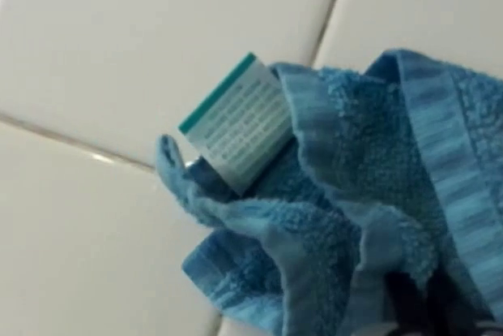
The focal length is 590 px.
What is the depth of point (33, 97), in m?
0.20
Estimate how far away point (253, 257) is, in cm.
18.1
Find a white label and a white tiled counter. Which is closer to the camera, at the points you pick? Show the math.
White label: pixel (243, 126), depth ≈ 17.2 cm
White tiled counter: pixel (52, 286), depth ≈ 19.8 cm
Comparison: 17.2 < 19.8
Closer to the camera: white label
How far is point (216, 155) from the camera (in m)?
0.17
